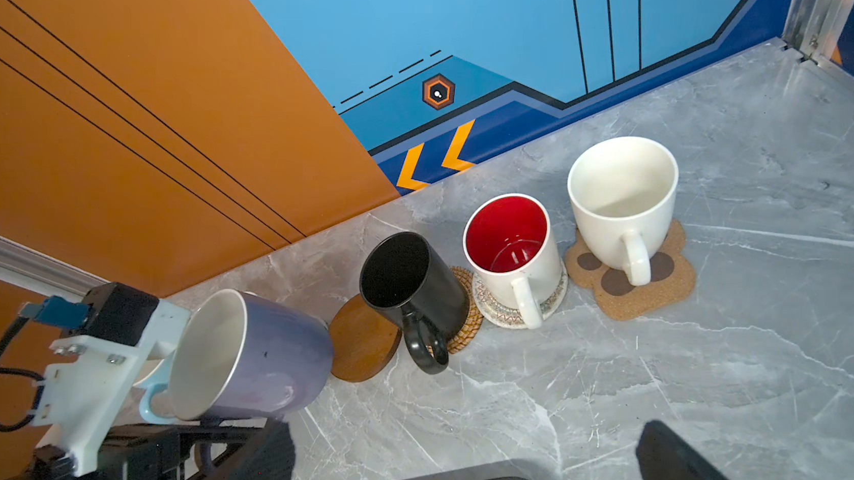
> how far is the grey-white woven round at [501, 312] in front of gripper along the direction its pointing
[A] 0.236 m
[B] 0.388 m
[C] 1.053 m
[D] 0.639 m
A
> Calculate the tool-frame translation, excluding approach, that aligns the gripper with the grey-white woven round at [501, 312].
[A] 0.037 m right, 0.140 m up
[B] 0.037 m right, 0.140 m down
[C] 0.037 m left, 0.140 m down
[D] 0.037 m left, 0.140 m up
B
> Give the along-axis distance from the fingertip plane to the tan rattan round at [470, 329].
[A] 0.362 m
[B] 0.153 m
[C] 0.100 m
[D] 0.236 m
D
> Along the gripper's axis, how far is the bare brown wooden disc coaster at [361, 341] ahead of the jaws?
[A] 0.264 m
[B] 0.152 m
A
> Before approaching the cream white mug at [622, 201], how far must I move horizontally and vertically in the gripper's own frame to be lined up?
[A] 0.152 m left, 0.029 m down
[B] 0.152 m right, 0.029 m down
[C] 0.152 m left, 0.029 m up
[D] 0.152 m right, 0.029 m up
B
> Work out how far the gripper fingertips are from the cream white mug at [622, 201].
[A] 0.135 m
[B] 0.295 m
B
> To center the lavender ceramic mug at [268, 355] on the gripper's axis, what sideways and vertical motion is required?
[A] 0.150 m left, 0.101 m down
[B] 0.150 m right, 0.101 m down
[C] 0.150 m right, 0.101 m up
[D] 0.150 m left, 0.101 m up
A
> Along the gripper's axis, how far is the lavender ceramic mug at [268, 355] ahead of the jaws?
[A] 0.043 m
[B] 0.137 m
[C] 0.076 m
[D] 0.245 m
B
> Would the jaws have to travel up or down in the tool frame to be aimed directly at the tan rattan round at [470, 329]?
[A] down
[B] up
A
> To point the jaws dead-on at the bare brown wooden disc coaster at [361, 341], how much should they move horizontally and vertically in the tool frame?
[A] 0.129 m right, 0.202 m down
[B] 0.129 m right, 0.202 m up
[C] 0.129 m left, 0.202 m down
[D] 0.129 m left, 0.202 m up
C
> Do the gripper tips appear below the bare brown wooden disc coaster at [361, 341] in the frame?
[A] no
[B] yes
B
